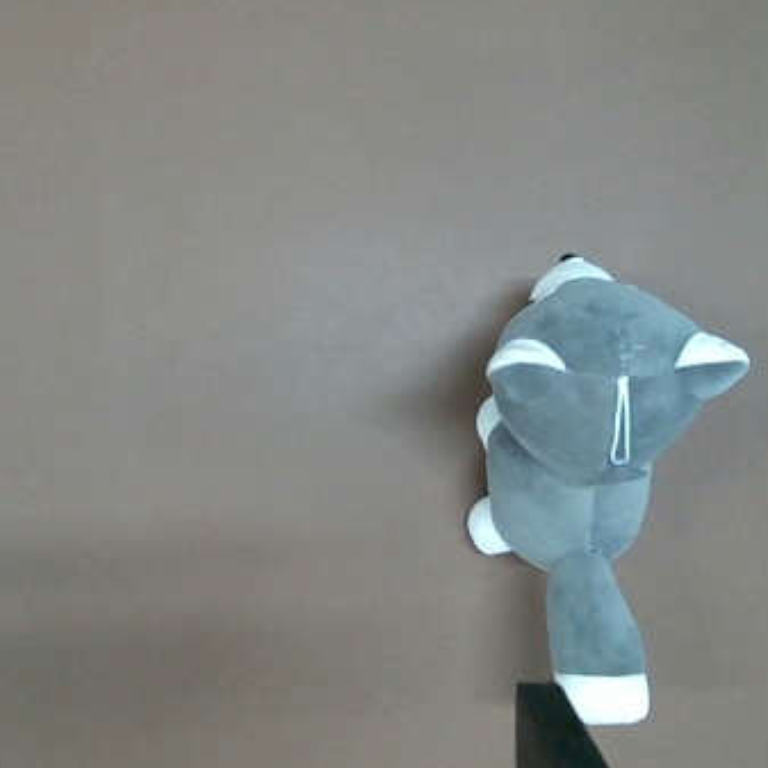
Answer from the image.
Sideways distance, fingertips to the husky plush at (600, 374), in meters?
The lateral shift required before the jaws line up with the husky plush at (600, 374) is 0.165m to the right.
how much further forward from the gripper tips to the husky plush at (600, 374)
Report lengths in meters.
The approach-axis offset between the TCP and the husky plush at (600, 374) is 0.306m.
